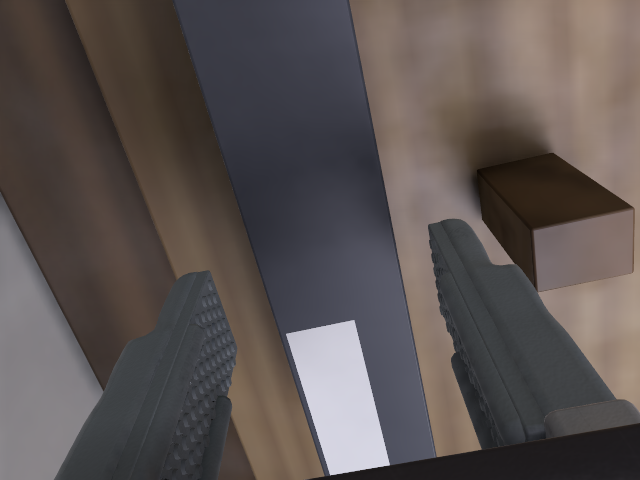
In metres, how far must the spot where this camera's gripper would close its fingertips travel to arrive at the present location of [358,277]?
0.02

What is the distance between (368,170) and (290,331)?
60 millimetres

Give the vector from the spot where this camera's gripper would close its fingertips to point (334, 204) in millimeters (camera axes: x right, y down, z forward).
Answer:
(2, -24, 5)

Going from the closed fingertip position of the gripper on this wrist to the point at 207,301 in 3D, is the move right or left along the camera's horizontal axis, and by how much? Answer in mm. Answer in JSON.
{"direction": "left", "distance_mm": 31}

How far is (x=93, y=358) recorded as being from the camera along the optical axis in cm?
28.0

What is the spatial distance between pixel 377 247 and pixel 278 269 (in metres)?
0.03

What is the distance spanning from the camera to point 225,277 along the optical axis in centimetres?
24.3

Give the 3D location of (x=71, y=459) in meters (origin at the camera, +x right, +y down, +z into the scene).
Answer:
(-0.042, 0.037, 0.092)

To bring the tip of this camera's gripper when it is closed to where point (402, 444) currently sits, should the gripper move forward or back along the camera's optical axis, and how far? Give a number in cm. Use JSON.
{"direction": "forward", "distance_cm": 4.6}

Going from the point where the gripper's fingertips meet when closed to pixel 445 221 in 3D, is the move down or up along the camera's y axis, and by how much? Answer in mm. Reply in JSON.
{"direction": "up", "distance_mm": 19}

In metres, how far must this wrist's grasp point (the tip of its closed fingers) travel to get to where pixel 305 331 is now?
0.03

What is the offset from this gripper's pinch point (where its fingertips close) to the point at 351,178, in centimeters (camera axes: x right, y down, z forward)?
(0.7, -3.2, 0.2)

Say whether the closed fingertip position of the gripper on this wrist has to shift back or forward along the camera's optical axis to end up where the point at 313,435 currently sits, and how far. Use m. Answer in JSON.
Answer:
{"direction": "forward", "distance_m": 0.044}

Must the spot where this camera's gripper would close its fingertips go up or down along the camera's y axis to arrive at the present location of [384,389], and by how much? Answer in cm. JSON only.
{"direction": "down", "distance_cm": 3.8}

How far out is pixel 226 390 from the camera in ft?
0.47

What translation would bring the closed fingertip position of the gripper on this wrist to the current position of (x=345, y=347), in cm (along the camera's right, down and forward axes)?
(0.6, 2.2, 2.7)

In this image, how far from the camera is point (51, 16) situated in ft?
0.69

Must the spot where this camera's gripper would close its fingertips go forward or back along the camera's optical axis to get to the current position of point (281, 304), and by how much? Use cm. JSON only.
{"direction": "forward", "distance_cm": 2.0}

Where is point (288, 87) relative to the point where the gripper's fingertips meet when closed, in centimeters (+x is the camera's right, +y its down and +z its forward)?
(-1.1, -5.5, -0.9)

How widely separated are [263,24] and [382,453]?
0.15 m
